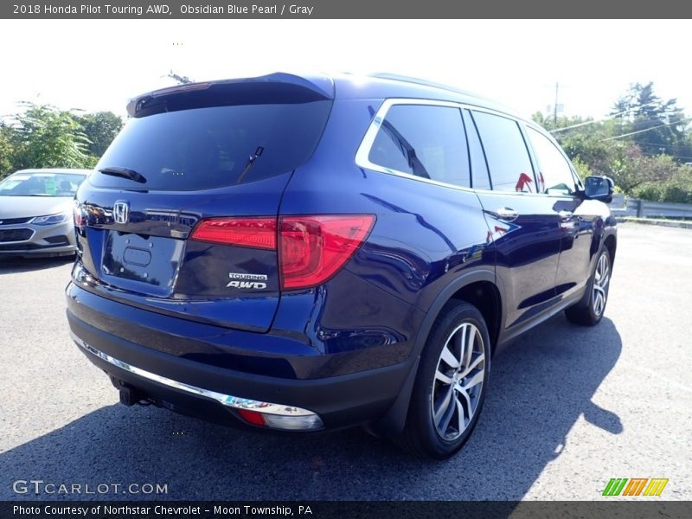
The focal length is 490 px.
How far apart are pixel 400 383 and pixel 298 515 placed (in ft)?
2.38

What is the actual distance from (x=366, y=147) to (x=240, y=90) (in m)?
0.60

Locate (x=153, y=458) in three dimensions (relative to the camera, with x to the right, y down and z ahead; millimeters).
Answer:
(-956, 986, 2410)

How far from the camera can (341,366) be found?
1.79 metres

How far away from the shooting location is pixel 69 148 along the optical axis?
18.1 meters

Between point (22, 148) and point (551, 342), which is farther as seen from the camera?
point (22, 148)

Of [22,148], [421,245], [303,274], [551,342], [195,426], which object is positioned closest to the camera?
[303,274]

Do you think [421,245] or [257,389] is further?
[421,245]

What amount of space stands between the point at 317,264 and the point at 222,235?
1.21 ft

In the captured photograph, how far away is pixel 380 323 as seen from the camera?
1.89 meters

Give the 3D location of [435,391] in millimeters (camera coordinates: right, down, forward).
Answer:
(443, 653, 2402)

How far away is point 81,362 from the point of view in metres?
3.56

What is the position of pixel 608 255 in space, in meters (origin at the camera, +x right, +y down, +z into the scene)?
(2.66, -0.04, 4.92)

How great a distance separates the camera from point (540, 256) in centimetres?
316

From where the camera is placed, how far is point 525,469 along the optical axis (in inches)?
93.8

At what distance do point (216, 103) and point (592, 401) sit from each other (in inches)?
113

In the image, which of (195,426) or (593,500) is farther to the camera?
(195,426)

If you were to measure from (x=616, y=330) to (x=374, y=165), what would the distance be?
12.5ft

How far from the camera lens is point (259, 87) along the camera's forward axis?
2027 millimetres

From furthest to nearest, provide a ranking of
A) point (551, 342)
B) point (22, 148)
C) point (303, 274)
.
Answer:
point (22, 148) > point (551, 342) > point (303, 274)

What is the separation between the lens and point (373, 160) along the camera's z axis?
2000 millimetres

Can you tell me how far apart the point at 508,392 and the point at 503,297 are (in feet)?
2.80

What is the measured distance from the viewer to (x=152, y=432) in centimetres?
264
